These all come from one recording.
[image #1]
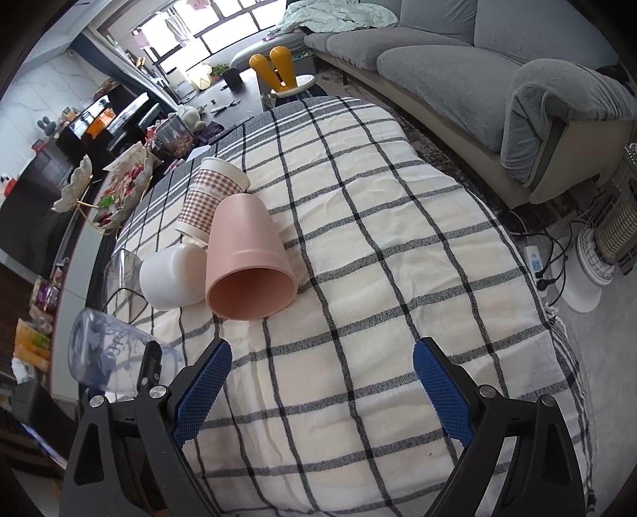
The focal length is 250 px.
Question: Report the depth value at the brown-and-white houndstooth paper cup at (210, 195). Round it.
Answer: 9 inches

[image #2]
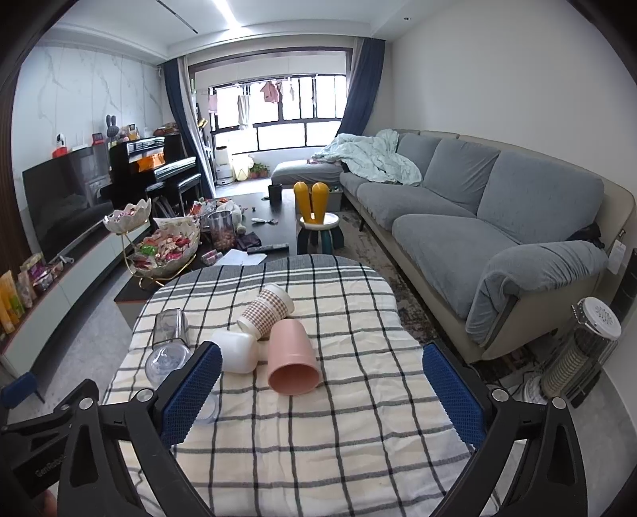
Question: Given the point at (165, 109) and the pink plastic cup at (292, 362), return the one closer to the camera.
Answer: the pink plastic cup at (292, 362)

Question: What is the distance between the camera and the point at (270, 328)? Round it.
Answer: 16 inches

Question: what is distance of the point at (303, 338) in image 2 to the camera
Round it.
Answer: 14 inches

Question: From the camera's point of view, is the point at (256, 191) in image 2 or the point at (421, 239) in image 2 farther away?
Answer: the point at (256, 191) in image 2

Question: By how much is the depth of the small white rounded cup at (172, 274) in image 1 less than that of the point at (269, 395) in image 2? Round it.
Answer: 5 inches

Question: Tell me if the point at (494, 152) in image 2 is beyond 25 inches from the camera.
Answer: yes

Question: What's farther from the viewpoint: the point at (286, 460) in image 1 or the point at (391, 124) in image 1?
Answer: the point at (391, 124) in image 1

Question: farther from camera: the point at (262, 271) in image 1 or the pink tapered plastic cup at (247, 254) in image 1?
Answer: the point at (262, 271) in image 1

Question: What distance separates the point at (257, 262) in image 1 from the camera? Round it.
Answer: 6 inches

